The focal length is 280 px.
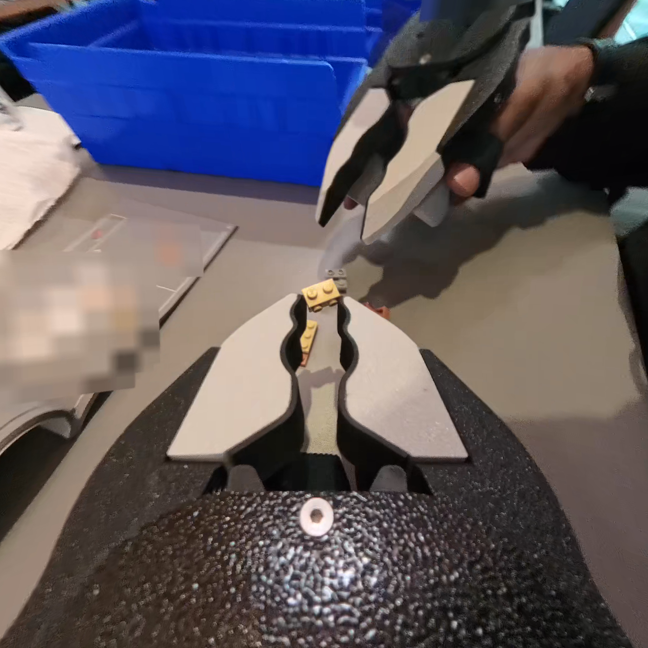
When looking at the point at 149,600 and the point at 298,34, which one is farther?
the point at 298,34

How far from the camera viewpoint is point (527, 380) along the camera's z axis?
182 millimetres

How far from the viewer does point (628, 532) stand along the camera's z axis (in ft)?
0.459

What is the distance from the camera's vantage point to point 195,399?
0.244 ft

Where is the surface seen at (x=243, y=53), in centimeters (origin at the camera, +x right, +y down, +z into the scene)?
(-10.4, -34.6, 36.1)

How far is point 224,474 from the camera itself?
0.202ft

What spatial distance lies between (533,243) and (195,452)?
30.0cm

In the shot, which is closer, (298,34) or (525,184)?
(525,184)

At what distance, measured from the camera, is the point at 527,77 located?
179 millimetres

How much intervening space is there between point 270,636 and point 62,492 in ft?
0.579

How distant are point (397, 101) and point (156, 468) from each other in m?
0.236

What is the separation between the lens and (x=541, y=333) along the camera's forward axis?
20.1 cm

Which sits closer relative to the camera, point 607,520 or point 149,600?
point 149,600

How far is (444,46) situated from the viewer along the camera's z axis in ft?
0.514

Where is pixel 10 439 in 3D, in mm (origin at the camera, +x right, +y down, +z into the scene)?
(-145, 54, 128)

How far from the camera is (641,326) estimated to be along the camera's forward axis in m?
0.204

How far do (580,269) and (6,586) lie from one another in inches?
15.96
